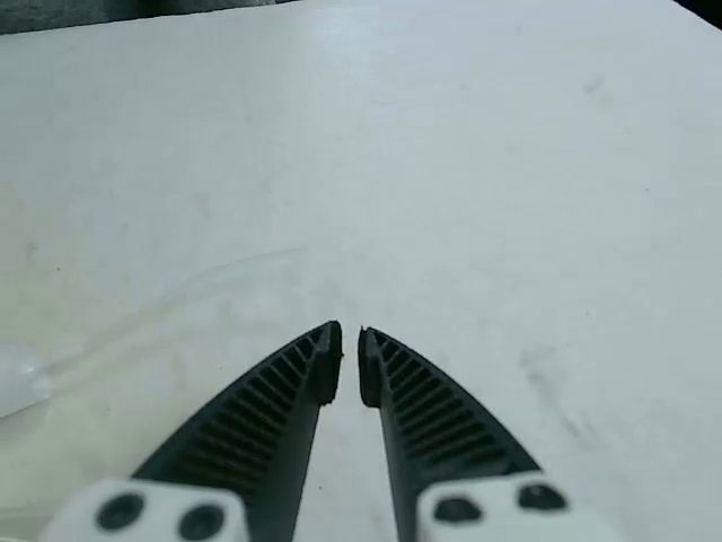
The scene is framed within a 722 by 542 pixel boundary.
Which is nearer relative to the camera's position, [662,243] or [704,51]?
[662,243]

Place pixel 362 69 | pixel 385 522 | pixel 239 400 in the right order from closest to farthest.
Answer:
pixel 239 400 → pixel 385 522 → pixel 362 69

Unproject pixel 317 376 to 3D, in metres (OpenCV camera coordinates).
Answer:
(-0.013, 0.026, 0.124)

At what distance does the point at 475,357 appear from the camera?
20.8 centimetres

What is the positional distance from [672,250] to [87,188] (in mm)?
301

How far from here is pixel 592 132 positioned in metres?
0.31

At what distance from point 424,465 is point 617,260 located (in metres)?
0.20

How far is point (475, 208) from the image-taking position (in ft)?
0.88

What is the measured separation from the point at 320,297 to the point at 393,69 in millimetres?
205

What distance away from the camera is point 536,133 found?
1.023 ft

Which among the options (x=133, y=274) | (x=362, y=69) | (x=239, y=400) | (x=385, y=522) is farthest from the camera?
(x=362, y=69)

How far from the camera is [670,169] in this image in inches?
11.53

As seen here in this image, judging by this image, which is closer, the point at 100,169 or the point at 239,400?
the point at 239,400

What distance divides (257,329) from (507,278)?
0.378 ft

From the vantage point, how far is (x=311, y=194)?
27.2 centimetres

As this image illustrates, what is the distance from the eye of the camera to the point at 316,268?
23.8 centimetres

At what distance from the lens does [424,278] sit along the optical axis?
235 millimetres

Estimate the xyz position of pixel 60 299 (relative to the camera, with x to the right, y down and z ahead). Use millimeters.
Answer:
(-135, 12, 222)

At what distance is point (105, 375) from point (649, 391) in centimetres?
21.3

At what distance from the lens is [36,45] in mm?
368

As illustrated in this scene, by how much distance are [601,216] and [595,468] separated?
13.7cm

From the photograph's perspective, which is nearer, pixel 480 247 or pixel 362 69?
pixel 480 247

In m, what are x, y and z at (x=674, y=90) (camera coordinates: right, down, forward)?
(0.208, -0.124, 0.350)
